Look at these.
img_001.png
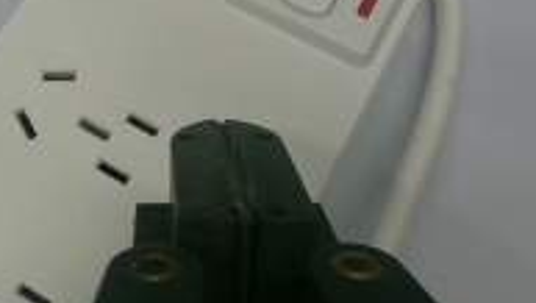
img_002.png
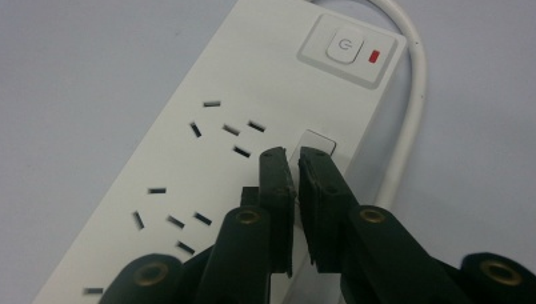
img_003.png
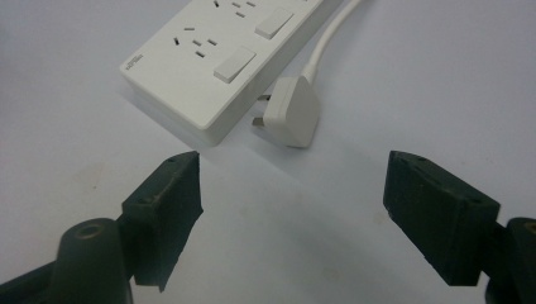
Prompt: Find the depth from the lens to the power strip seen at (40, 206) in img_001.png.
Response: Roughly 12.5 cm from the viewpoint.

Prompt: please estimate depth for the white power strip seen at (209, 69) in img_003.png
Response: 18.2 cm or so.

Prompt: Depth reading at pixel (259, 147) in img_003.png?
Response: 18.3 cm from the camera.

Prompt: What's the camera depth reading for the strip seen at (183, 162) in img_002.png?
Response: 12.2 cm or so.

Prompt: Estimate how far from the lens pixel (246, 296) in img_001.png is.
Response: Estimated at 7.9 cm.

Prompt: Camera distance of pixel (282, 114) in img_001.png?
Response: It's about 13.9 cm away.

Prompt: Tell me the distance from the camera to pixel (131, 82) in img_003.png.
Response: 19.1 cm from the camera.

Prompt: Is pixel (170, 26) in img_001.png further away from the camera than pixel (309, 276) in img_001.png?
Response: yes

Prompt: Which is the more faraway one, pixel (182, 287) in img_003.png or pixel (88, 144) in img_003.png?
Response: Pixel (88, 144) in img_003.png is further.

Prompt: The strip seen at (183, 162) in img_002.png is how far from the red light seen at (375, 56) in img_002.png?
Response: About 9.5 cm.

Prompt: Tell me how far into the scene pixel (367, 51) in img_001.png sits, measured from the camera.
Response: It's 14.4 cm away.

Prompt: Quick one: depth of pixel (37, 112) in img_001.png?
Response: Looks like 13.1 cm.

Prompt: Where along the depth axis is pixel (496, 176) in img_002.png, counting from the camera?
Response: Looks like 13.1 cm.

